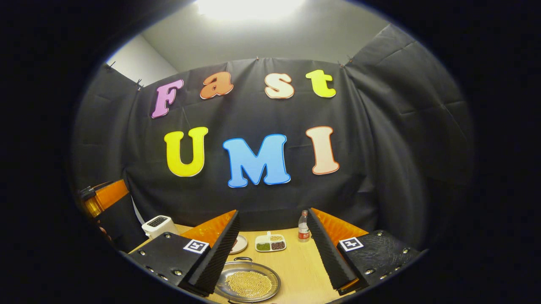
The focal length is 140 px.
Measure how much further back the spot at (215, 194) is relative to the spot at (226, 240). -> ~24.7 inches
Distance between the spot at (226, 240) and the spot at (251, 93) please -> ~33.2 inches
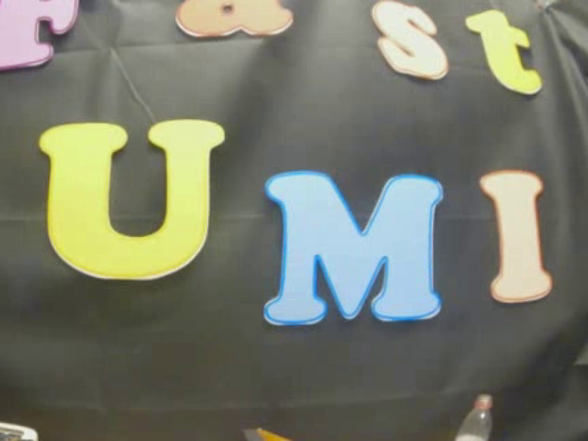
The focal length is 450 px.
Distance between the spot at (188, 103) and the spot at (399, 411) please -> ~33.1 inches
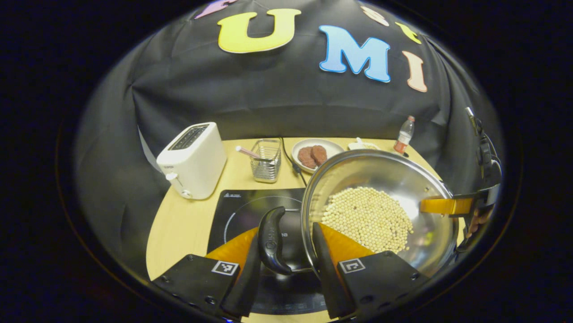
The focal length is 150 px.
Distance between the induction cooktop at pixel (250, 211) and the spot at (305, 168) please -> ~9.9 inches
